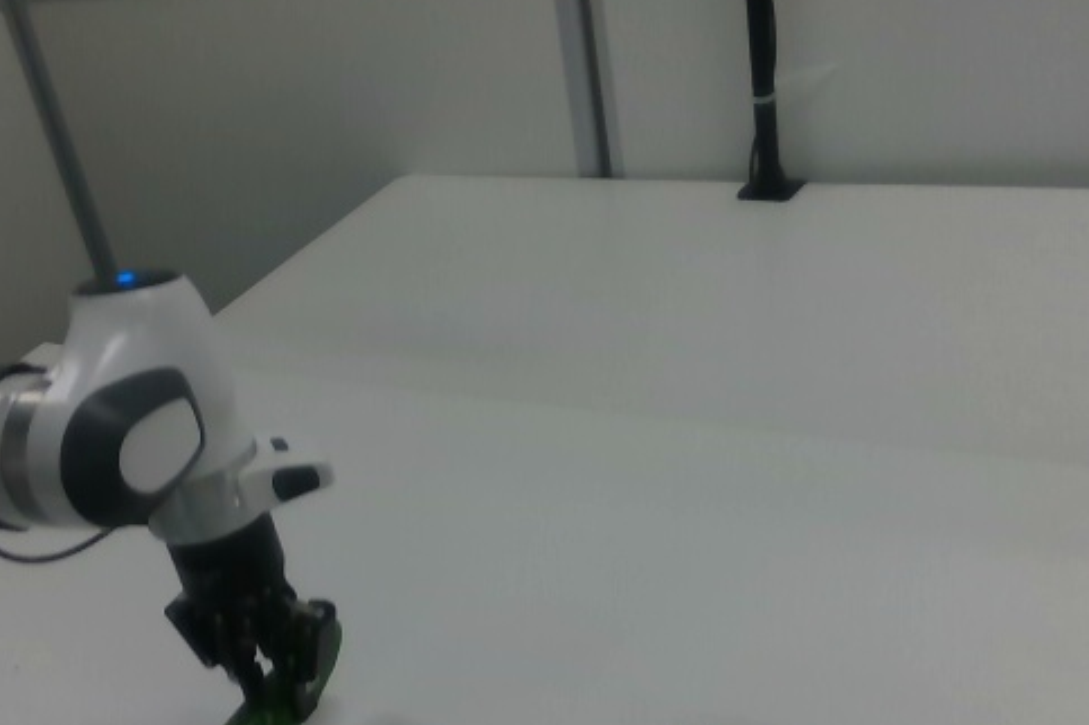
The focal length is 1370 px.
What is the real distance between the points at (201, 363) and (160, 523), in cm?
11.6
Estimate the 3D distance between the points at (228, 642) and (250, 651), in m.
0.038
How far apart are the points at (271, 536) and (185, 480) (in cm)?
8.8
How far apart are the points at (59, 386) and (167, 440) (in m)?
0.070
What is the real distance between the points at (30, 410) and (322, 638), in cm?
27.7
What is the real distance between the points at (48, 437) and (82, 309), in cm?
9.5
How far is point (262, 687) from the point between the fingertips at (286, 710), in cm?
2.6
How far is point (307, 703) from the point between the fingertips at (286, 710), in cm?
3.4
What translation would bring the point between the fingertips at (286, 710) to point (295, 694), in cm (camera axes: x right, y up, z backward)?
1.1, 1.7, 3.4
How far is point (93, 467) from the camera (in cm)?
78.4
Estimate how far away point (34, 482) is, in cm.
79.0
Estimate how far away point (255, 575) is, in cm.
94.0
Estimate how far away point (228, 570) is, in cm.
92.9
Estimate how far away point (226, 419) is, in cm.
89.6
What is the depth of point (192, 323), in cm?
86.1
